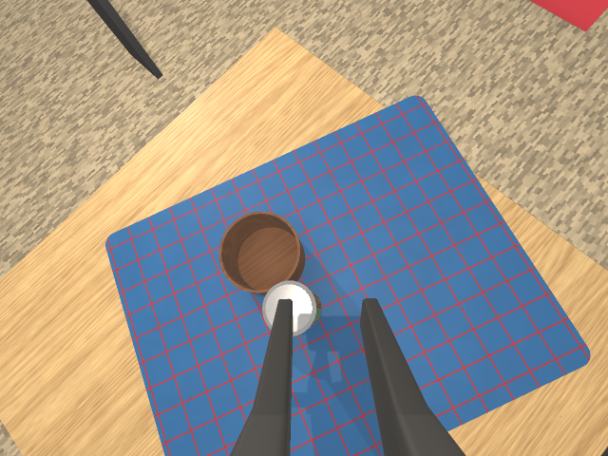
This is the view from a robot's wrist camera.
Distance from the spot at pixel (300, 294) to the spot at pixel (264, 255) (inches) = 6in
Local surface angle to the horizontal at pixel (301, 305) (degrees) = 0 deg
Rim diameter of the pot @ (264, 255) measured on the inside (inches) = 4in
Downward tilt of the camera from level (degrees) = 75 deg
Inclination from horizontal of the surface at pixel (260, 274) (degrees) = 0 deg
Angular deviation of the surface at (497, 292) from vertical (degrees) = 90 deg
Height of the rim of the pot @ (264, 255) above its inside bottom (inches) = 3in
